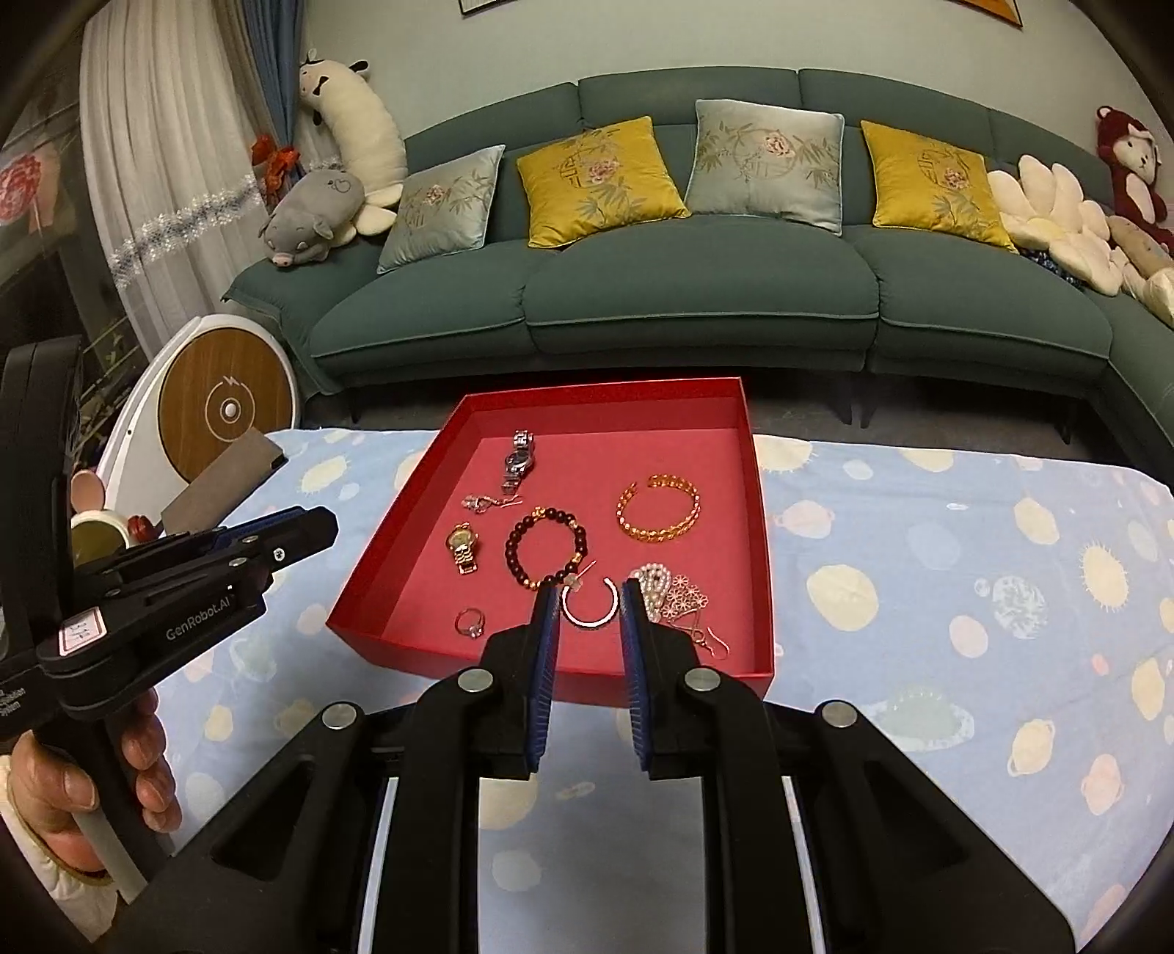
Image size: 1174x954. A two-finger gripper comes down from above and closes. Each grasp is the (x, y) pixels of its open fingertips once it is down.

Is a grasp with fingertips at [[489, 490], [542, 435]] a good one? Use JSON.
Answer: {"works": false, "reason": "blocked"}

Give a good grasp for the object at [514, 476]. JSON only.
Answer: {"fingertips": [[500, 459], [542, 469]]}

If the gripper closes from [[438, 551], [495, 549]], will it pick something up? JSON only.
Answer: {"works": true}

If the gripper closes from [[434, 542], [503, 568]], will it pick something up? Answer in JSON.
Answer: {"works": false, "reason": "blocked"}

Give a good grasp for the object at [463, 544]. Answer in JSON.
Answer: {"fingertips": [[438, 556], [494, 552]]}

